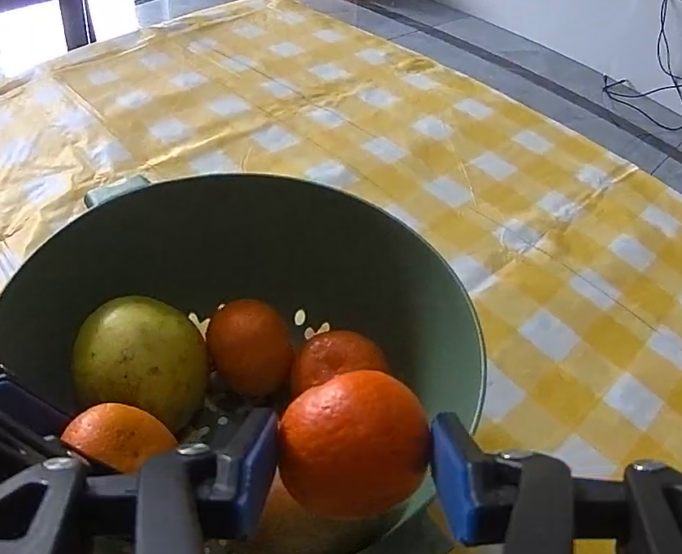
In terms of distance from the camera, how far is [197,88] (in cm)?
50.8

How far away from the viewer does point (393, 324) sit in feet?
0.92

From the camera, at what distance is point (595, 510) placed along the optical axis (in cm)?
8.3

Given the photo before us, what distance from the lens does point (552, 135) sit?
0.49 m

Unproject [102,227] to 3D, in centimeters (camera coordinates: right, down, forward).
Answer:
(-11.1, -2.3, 26.7)

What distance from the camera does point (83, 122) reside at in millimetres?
463

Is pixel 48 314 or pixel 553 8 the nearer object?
pixel 48 314

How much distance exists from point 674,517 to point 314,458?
82 mm

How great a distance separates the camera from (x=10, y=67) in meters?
1.49

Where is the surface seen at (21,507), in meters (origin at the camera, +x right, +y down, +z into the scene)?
(-0.048, 0.034, 0.077)

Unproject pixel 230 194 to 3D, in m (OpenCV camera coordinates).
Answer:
(-0.053, -0.040, 0.289)

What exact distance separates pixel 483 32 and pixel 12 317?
1.71 meters

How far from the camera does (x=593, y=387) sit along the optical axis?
1.005 feet

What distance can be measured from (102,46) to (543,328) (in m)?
0.51

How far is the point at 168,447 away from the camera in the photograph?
188 mm

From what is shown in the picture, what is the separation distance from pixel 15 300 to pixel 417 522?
181 millimetres

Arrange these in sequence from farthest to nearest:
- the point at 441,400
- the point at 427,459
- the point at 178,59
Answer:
1. the point at 178,59
2. the point at 441,400
3. the point at 427,459

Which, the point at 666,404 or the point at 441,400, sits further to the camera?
the point at 666,404

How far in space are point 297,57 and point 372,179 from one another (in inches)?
8.20

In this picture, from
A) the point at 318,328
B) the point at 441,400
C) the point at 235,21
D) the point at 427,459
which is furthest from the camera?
the point at 235,21

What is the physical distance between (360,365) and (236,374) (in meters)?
0.06

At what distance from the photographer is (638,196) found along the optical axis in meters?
0.43

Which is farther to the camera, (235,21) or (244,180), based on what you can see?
(235,21)
